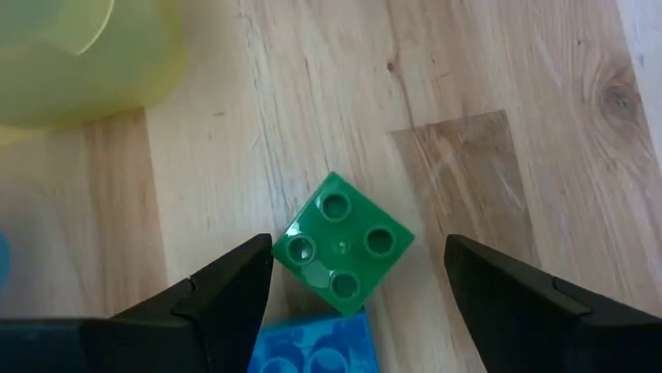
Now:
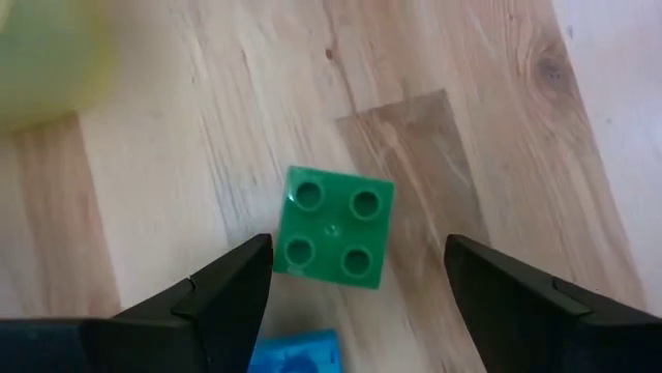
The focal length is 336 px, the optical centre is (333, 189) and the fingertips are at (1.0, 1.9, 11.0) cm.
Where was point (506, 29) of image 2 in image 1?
[573, 54]
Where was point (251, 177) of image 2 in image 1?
[305, 183]
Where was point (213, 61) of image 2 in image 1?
[276, 67]
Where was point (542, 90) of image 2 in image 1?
[607, 118]
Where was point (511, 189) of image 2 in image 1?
[566, 215]
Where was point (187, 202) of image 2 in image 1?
[241, 202]
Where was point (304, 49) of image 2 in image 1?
[366, 60]
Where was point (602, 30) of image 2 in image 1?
out of view
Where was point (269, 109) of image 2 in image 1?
[327, 117]
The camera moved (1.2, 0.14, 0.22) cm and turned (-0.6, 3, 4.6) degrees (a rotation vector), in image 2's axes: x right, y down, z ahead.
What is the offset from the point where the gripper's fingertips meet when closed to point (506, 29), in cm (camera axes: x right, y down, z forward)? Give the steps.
Match in image 1: (573, 54)
Lens distortion: small
Without the rotation = (573, 54) rotated by (0.6, -3, -4.6) degrees = (537, 37)
Disparity in x = 537 - 506 = 31 px
Pixels from centre = 537 - 333 = 204 px
Depth = (focal length · move right - pixels from centre · move ahead) / disparity = (336 · 1.2 - 204 · 0.22) / 31 = (403.2 - 44.88) / 31 = 358.32 / 31 = 11.6 cm
Right of the camera = (x - centre x) · depth / focal length = (506 - 333) · 11.6 / 336 = 6.0 cm
Down from the camera = (y - centre y) · depth / focal length = (29 - 189) · 11.6 / 336 = -5.5 cm
From the fingertips = (right, down, depth) - fingertips = (6.0, -5.5, 11.6) - (1.0, 1.9, 11.0) = (5.0, -7.4, 0.6) cm
Would closing now pinch that exact spot? no
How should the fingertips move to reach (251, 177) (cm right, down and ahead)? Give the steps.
Match in image 1: (305, 183)
Lens distortion: small
Without the rotation = (305, 183) rotated by (0.6, -3, -4.6) degrees = (287, 182)
Disparity in x = 287 - 251 = 36 px
Pixels from centre = 287 - 333 = -46 px
Depth = (focal length · move right - pixels from centre · move ahead) / disparity = (336 · 1.2 - (-46) · 0.22) / 36 = (403.2 - (-10.12)) / 36 = 413.32 / 36 = 11.5 cm
Right of the camera = (x - centre x) · depth / focal length = (251 - 333) · 11.5 / 336 = -2.8 cm
Down from the camera = (y - centre y) · depth / focal length = (177 - 189) · 11.5 / 336 = -0.4 cm
From the fingertips = (right, down, depth) - fingertips = (-2.8, -0.4, 11.5) - (1.0, 1.9, 11.0) = (-3.8, -2.3, 0.5) cm
Would closing now pinch that exact spot? no
